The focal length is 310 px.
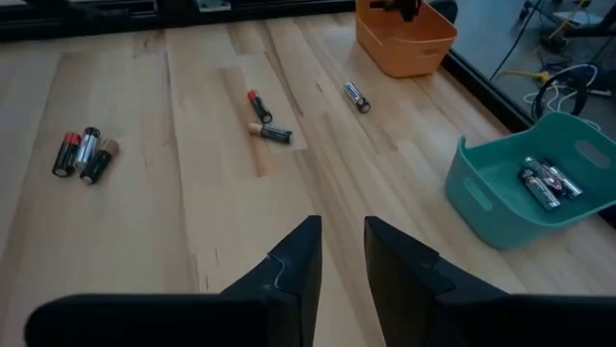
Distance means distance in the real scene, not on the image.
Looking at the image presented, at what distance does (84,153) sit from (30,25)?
0.289 m

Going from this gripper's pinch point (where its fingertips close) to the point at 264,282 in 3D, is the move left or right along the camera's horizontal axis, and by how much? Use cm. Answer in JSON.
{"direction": "left", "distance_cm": 1.9}

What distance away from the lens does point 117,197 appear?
0.941 feet

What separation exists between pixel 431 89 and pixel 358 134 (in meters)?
0.149

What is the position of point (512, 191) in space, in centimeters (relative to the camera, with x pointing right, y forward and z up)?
(20.7, 31.7, -1.6)

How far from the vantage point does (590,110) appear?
6.122 feet

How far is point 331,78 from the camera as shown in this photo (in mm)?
430

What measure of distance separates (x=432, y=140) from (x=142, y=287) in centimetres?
32.4

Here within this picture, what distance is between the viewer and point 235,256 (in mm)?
258

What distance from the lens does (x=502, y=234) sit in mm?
253

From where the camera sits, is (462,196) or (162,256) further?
(462,196)

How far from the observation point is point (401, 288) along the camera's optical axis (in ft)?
0.239

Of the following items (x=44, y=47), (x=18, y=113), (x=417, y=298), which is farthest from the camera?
(x=44, y=47)

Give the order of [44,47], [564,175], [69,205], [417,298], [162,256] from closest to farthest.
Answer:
[417,298] < [162,256] < [69,205] < [564,175] < [44,47]

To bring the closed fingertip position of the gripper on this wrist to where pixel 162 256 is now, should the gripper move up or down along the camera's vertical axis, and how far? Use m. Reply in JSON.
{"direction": "down", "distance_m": 0.047}

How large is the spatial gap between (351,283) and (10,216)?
297 millimetres

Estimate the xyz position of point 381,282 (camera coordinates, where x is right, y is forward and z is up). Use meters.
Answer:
(0.020, 0.087, -0.030)

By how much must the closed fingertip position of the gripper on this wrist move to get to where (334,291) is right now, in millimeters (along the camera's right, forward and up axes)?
(9, 135, -72)

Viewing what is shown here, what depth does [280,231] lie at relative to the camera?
0.903ft

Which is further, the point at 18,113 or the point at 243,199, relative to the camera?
the point at 18,113

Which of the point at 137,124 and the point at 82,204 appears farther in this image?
the point at 137,124

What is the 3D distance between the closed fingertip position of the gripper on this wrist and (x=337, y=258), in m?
0.161

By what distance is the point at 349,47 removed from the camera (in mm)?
487

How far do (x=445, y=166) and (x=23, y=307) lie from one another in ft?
1.261

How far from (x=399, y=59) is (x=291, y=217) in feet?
0.873

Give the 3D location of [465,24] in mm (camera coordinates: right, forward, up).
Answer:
(1258, 2506, 1221)

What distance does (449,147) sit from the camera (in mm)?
356
